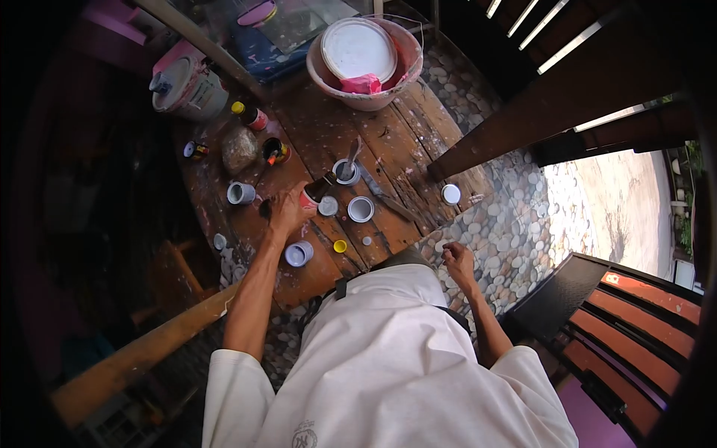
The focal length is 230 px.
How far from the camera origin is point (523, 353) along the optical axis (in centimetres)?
26.4

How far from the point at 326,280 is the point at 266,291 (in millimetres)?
255

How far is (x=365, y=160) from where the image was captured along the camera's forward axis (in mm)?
553

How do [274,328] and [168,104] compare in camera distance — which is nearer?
[168,104]

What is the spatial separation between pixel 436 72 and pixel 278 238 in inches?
57.01

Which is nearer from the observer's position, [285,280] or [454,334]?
[454,334]

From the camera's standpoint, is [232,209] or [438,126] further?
[232,209]

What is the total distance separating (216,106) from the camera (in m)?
0.55

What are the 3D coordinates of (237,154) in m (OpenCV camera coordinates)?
(-0.315, -0.194, 0.510)

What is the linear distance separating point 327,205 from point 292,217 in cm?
15.8

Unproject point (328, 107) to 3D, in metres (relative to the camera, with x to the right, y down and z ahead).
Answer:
(-0.083, -0.322, 0.545)

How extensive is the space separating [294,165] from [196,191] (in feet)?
1.19

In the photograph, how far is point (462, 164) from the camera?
343 mm

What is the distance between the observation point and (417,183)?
0.55 meters

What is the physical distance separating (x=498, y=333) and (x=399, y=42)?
0.67m

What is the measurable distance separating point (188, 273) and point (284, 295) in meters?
0.42

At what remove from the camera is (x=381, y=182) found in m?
0.55

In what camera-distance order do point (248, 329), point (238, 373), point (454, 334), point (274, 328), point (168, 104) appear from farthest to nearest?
point (274, 328) → point (168, 104) → point (454, 334) → point (248, 329) → point (238, 373)

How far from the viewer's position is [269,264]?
0.35 meters

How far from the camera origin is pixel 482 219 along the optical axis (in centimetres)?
123.2

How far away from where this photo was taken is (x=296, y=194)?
0.43m

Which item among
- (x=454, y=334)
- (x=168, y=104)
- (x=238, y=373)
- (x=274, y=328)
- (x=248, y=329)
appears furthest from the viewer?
(x=274, y=328)

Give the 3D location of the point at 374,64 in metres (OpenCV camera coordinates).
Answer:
(0.033, -0.366, 0.416)
